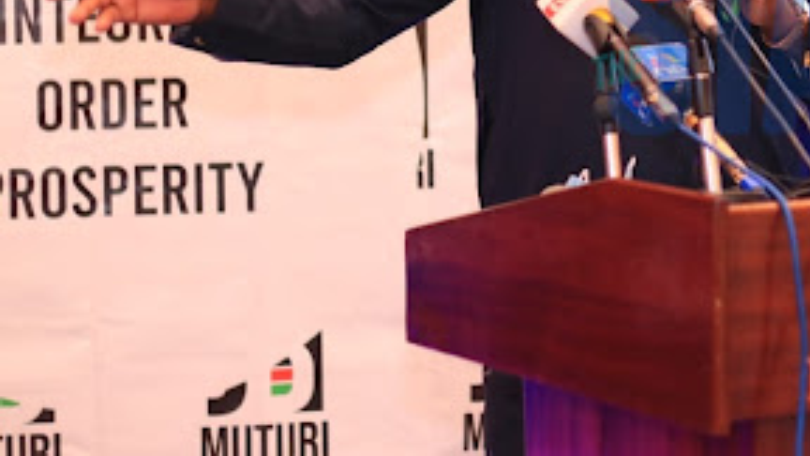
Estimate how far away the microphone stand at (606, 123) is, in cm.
382.9
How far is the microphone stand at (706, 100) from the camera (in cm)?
380.1
